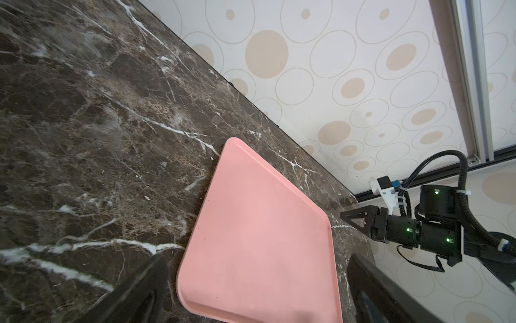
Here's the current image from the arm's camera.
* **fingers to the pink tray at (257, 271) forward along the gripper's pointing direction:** 123 mm
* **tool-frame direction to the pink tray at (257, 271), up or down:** down
